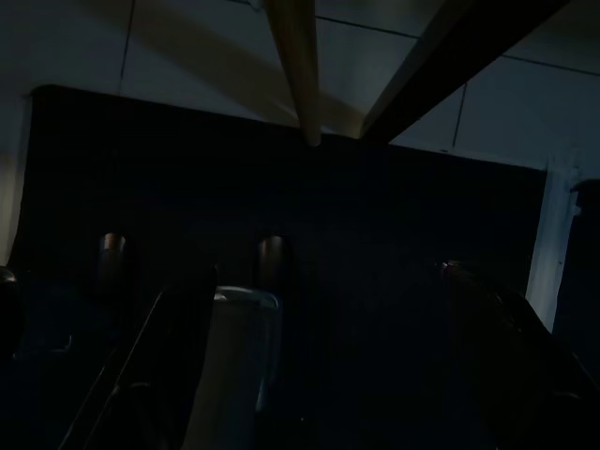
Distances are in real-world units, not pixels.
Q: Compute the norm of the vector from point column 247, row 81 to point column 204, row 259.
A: About 31.3 cm.
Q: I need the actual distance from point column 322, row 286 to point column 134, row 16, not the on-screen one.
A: About 56.5 cm.
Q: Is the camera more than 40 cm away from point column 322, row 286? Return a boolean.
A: True
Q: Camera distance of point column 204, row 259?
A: About 65.1 cm.
